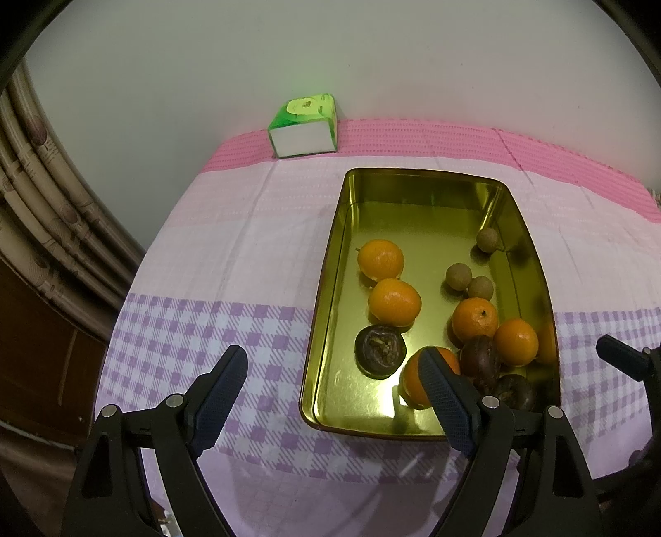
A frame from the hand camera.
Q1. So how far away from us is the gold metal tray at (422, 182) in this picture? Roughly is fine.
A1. Roughly 241 mm from the viewpoint.

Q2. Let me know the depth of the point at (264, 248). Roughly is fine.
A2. About 265 mm.

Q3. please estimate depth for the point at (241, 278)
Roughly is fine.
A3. Close to 247 mm.

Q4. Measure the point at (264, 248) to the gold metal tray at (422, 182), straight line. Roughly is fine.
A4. Estimated: 181 mm.

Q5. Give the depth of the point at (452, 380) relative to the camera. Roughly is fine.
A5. About 83 mm from the camera.

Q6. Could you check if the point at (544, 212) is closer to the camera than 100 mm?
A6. no

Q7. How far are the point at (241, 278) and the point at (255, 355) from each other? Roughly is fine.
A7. Close to 84 mm.

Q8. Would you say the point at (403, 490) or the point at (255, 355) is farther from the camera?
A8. I think the point at (255, 355).

